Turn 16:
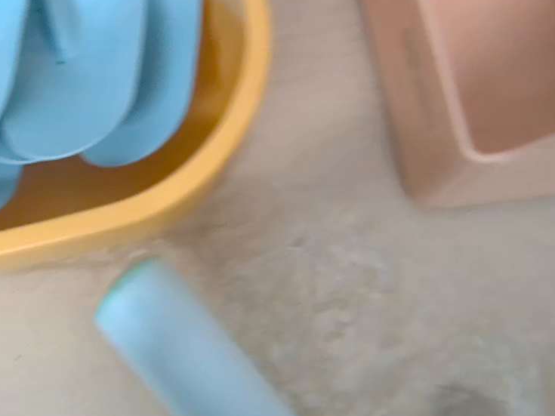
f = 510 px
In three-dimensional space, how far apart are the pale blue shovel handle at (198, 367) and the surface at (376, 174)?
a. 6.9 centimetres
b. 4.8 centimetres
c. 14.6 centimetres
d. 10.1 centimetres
d
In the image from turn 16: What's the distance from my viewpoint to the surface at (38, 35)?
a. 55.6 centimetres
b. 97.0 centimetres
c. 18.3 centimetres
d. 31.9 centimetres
c
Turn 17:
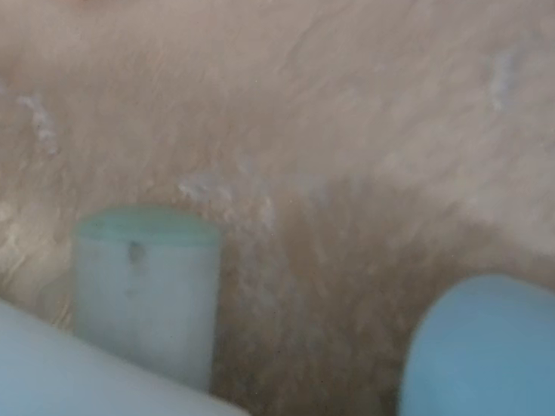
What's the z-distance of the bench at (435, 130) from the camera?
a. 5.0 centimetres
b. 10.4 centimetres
b
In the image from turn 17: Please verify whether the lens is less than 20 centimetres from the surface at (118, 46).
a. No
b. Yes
b
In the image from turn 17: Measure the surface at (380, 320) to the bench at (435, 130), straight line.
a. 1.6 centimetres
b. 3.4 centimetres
b
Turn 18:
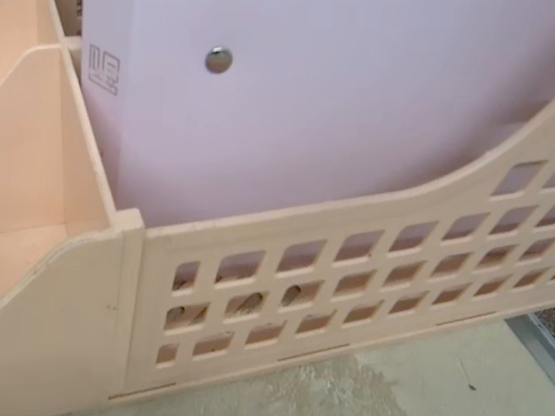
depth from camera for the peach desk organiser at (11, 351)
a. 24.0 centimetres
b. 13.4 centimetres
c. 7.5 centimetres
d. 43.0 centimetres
b
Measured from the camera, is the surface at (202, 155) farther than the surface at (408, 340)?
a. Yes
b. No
b
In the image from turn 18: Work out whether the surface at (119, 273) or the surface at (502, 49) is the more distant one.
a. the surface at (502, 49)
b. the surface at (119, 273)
a
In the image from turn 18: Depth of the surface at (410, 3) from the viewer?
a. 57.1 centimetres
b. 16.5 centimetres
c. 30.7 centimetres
b
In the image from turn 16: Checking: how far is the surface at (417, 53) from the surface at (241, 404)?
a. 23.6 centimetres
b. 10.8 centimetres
b
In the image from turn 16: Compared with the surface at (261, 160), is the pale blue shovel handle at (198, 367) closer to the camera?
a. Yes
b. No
a
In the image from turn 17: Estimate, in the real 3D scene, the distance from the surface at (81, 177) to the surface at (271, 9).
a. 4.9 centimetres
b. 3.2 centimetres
a
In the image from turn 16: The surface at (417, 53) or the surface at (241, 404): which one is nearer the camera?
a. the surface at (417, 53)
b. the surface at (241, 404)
b
